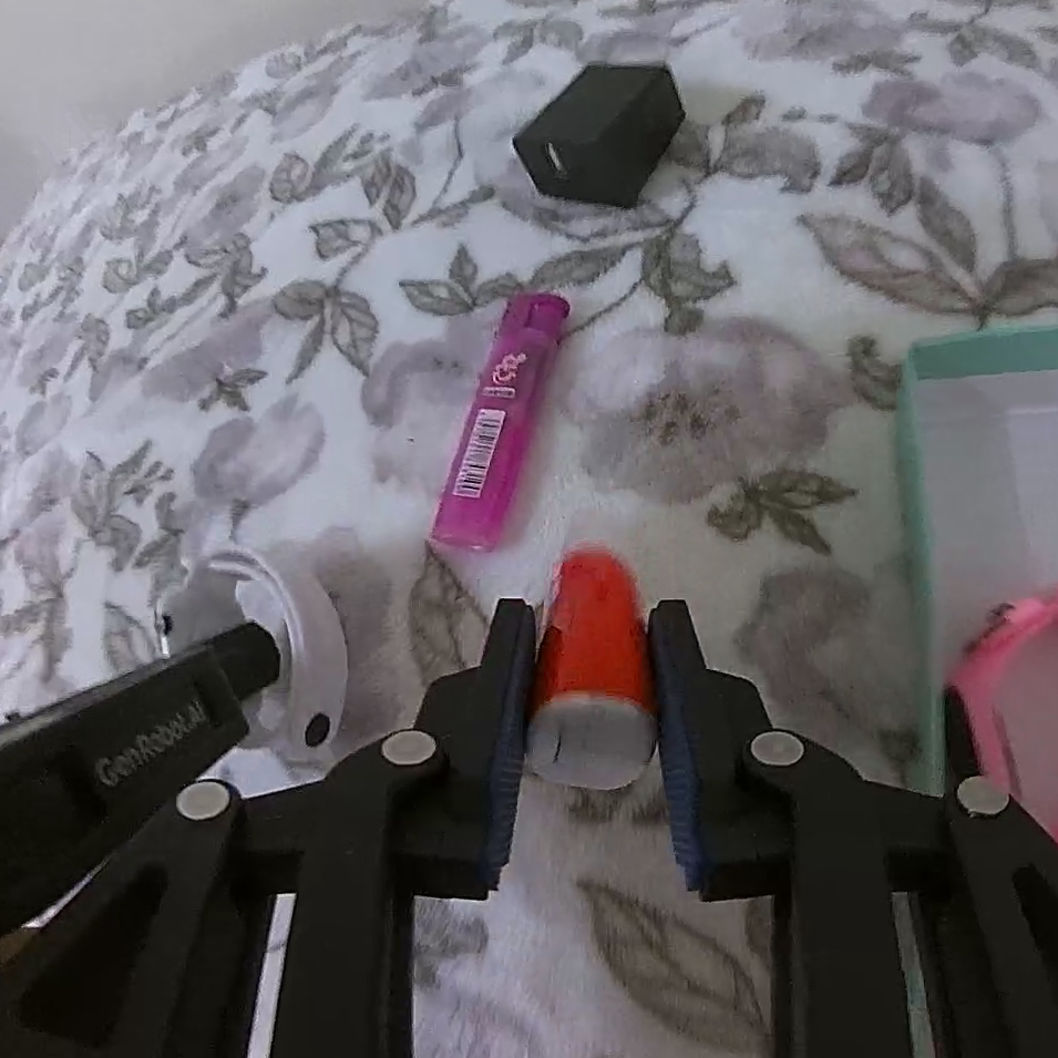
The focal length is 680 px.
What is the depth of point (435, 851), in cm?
6.0
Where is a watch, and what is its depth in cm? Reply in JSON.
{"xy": [306, 657], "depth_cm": 14.9}
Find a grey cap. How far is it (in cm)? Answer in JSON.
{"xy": [593, 743], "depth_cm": 8.9}
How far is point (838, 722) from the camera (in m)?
0.140
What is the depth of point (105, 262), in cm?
38.1
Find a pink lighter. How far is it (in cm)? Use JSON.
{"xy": [502, 424], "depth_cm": 19.3}
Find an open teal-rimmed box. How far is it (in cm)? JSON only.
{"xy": [910, 458], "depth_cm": 14.2}
